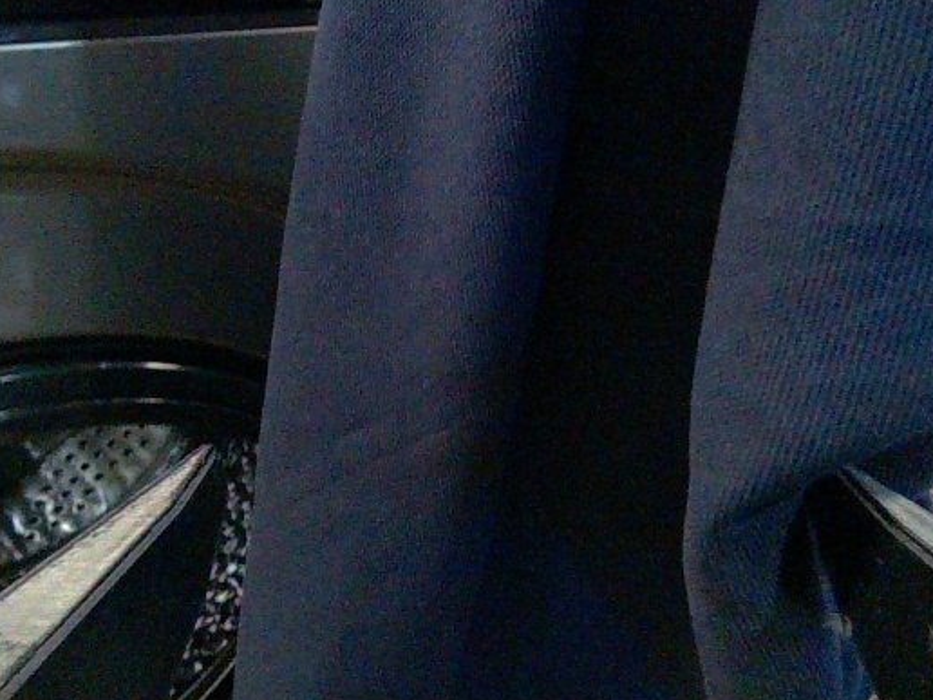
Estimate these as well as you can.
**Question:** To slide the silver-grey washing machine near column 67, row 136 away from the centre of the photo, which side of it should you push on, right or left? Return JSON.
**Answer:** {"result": "right"}

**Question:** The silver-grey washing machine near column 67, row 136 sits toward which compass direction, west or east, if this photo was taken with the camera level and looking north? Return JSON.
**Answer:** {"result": "west"}

